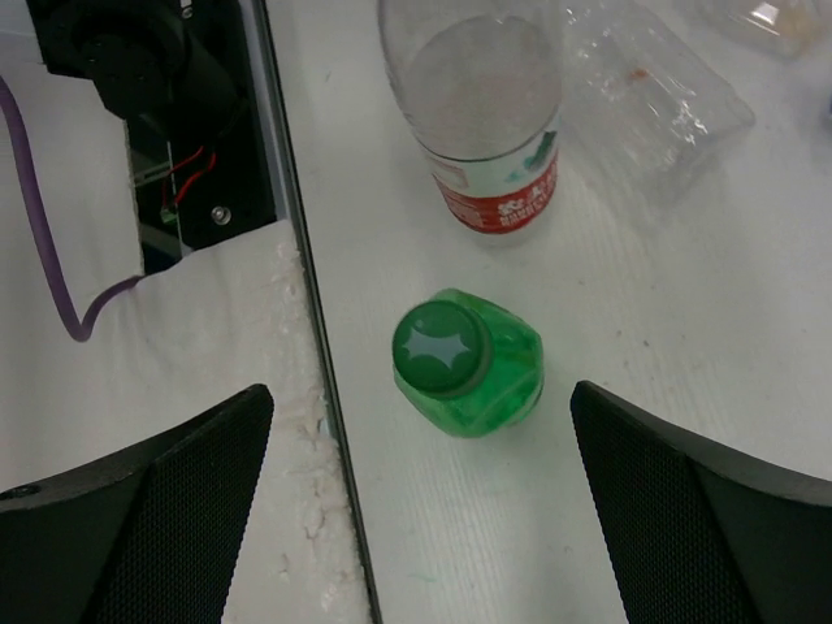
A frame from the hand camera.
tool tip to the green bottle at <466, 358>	15 mm.
